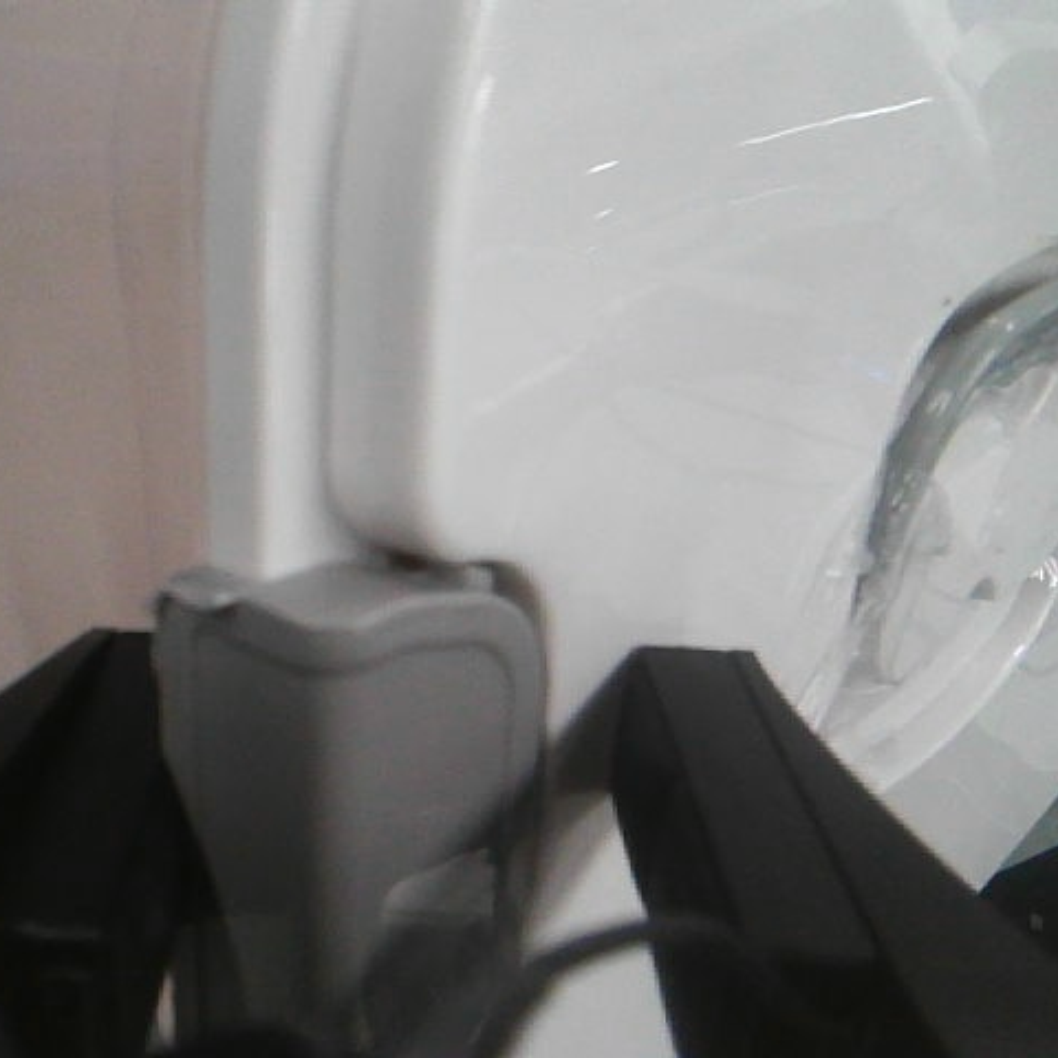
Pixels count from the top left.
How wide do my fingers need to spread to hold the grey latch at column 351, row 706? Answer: Just about 1.3 inches.
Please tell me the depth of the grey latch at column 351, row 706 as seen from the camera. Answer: It's roughly 3.4 inches from the lens.
